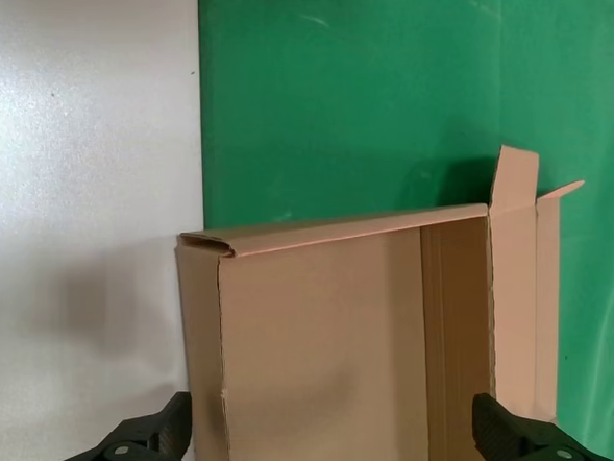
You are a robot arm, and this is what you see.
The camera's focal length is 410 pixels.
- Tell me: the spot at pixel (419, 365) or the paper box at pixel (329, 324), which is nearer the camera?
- the paper box at pixel (329, 324)
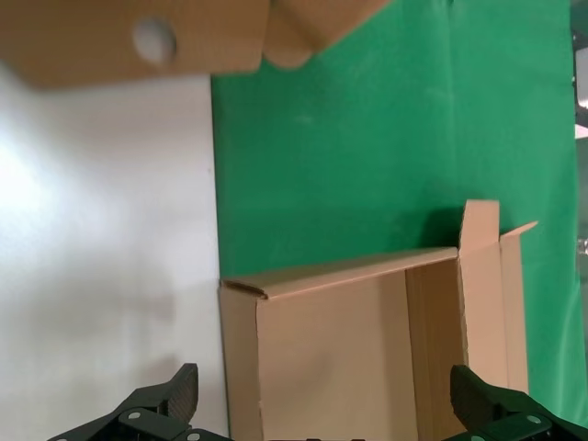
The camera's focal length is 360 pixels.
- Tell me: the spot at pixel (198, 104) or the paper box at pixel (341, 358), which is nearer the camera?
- the spot at pixel (198, 104)
